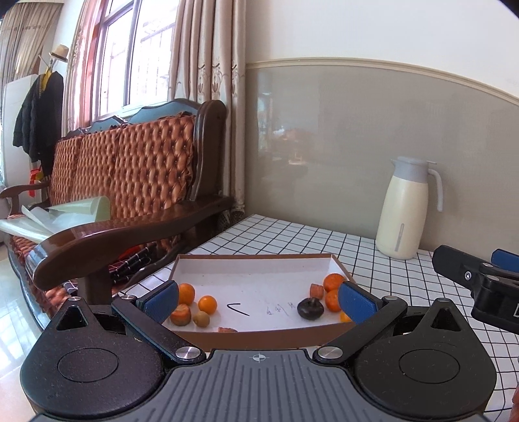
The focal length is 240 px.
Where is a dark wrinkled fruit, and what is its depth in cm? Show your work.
Position in the image: (310, 308)
Edge pixels: (300, 316), (320, 302)
Apparent span = sqrt((320 - 300)**2 + (316 - 302)**2) = 24 px
Physical span ~ 3.9 cm
Depth = focal length * physical span / apparent span = 240 * 3.9 / 24 = 39.0 cm
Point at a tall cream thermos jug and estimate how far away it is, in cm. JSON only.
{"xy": [404, 210], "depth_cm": 53.7}
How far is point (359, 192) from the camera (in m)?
0.709
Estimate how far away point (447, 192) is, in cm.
57.2
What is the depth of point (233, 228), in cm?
74.1
